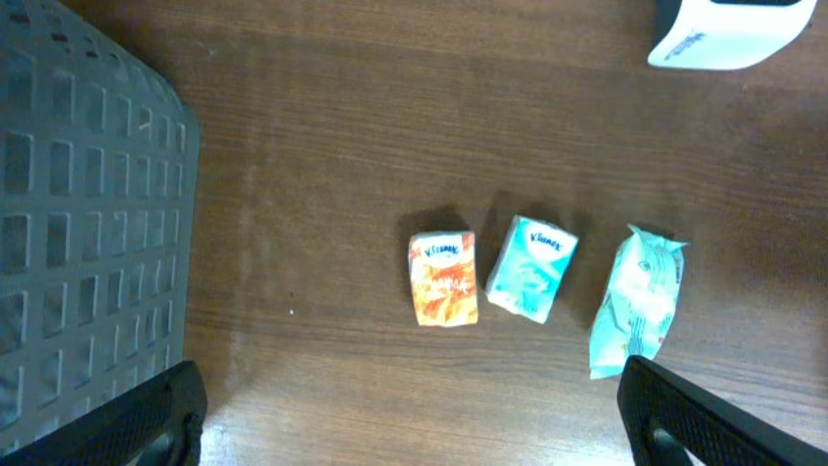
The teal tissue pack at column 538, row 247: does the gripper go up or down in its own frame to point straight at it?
down
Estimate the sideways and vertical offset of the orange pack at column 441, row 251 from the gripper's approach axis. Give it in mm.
21 right, then 92 down
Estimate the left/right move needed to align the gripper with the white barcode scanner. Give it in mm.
218 right
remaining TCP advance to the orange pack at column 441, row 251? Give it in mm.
232
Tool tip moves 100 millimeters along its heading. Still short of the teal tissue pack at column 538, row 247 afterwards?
Yes.
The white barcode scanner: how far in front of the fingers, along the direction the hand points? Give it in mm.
264
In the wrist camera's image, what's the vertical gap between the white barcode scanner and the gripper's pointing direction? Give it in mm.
70 up
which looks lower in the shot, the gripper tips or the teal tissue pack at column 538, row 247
The gripper tips.
